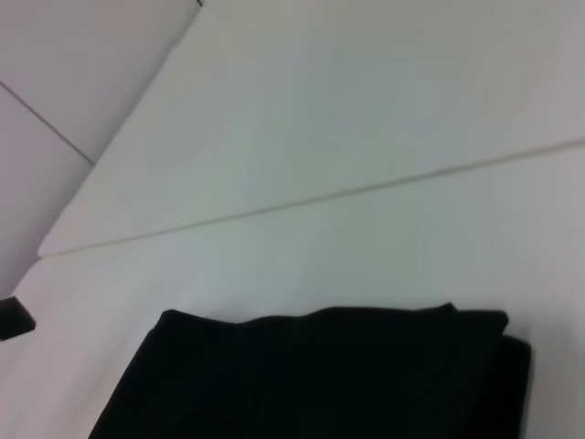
Prompt: In this image, which is closer: the surface at (37, 365) or the surface at (34, 125)?
Response: surface at (37, 365)

Prompt: Answer this for the image: the surface at (236, 164) closer to the camera than the surface at (276, 272)? Write 1 for yes and 0 for no.
Response: 0

Prompt: Could you estimate how far the surface at (521, 281) is from the camera, in meters? A rough figure will do. Leave out the unit.
Response: 0.28

